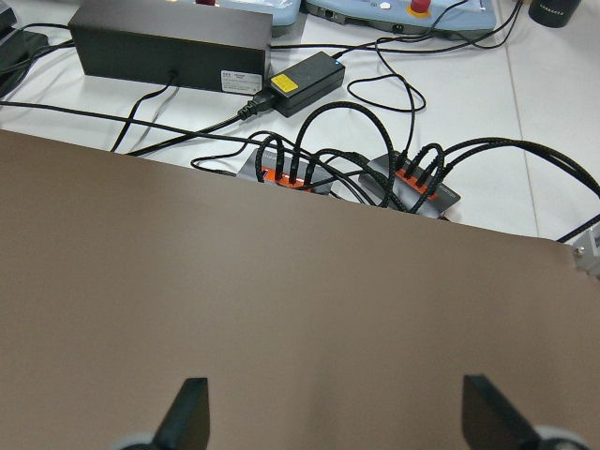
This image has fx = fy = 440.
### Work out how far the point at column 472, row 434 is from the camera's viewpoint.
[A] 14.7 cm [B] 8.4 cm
A

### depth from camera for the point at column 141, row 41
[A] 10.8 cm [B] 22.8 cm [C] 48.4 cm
C

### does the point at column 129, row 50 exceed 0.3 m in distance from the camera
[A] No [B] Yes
B

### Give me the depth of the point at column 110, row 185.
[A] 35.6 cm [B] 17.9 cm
A

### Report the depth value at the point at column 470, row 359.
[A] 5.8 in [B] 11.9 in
B

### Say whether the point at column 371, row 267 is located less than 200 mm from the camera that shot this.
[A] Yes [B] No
B

